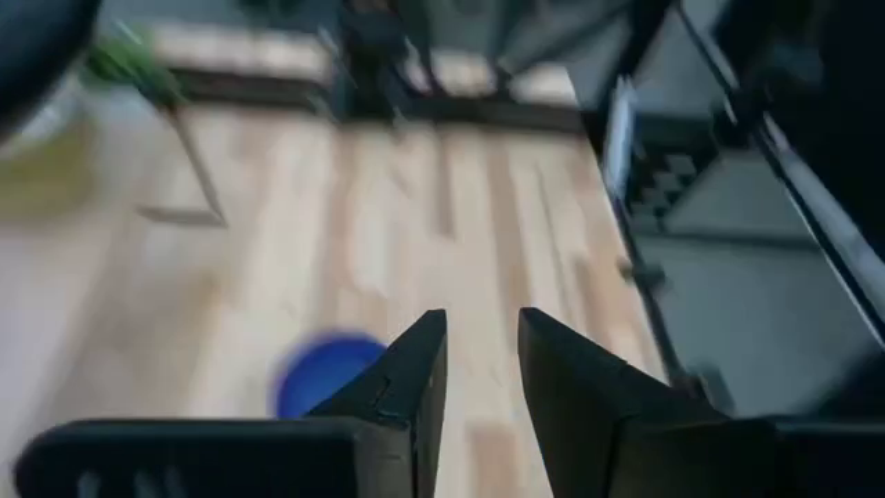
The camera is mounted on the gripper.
- how far is the hand from the blue bowl at 333,360 at the finger tips
Use centimeters. Round it. Reply in plain English.
- The blue bowl at 333,360 sits 38 cm from the gripper's fingertips.
